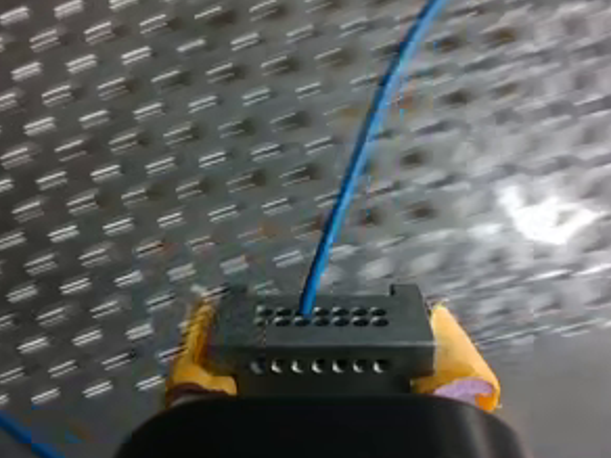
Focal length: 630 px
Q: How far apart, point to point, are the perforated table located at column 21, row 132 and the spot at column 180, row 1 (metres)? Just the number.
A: 0.075
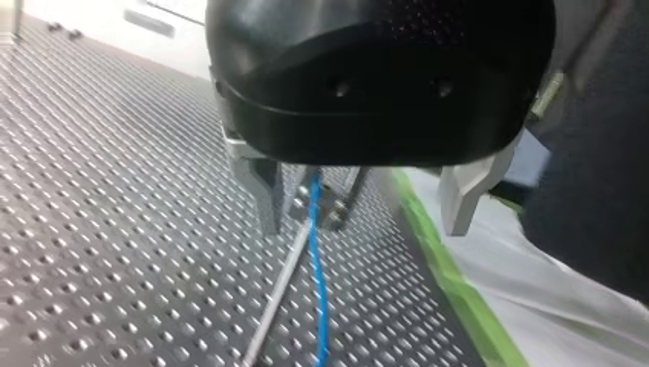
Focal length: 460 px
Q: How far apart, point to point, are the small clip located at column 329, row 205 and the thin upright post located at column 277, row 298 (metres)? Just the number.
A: 0.061
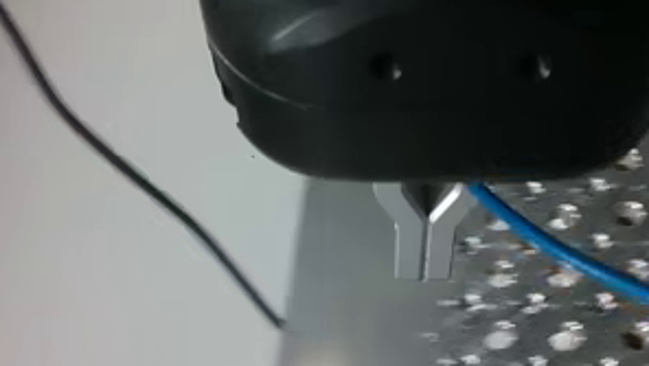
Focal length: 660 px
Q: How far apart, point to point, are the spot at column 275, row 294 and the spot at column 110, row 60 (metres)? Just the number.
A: 0.148
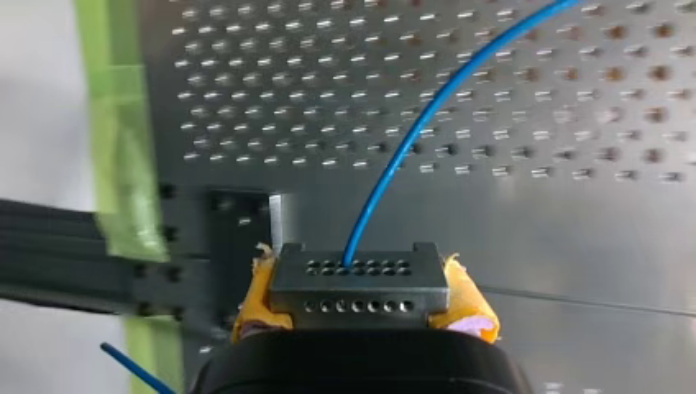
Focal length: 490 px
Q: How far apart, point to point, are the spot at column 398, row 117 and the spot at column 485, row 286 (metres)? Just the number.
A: 0.109
